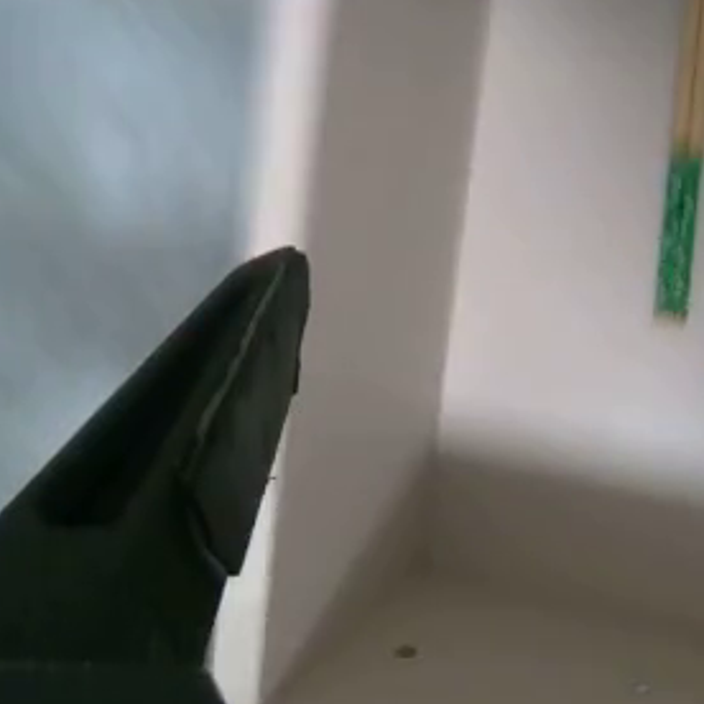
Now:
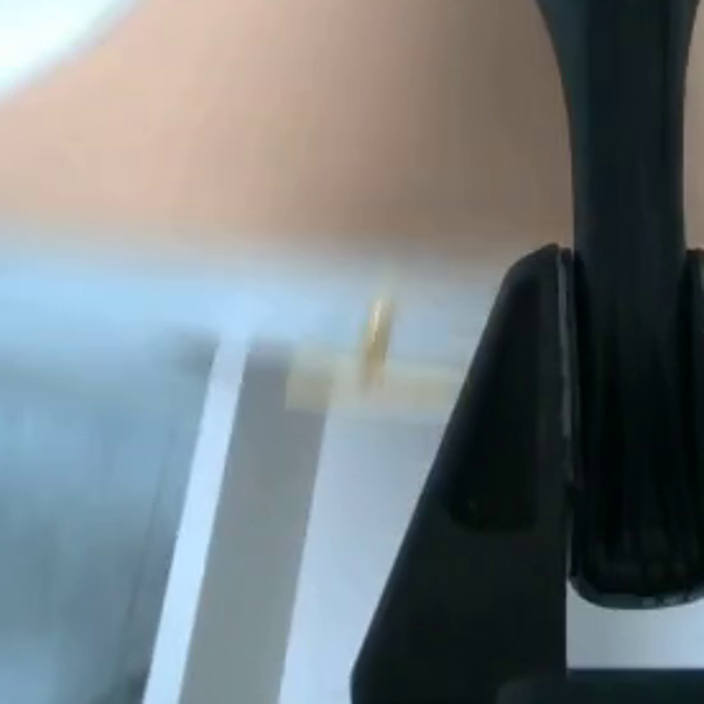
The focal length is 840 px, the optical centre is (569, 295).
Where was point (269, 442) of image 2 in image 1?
out of view
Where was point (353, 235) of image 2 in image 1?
out of view
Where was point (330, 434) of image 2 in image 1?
out of view
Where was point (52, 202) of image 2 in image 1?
out of view
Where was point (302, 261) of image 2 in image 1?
out of view
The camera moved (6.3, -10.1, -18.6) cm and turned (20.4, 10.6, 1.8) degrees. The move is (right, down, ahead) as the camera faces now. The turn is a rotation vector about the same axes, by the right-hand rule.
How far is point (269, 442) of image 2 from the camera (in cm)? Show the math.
In image 1: out of view, so can't triangulate
Depth: about 47.4 cm
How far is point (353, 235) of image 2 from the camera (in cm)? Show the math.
In image 1: out of view, so can't triangulate
Depth: about 18.3 cm
